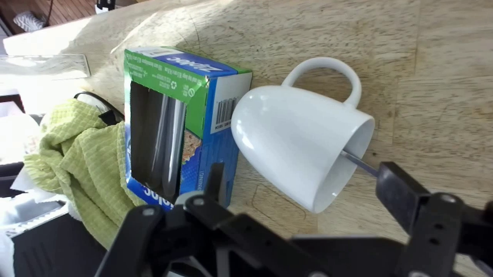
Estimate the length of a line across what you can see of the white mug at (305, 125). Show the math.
Physical size ≈ 12.5 cm
Endpoints: (264, 177), (351, 68)
Size in pixels = √((351 - 264)² + (177 - 68)²) = 139 px
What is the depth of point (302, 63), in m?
0.270
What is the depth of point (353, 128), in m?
0.207
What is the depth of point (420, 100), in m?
0.240
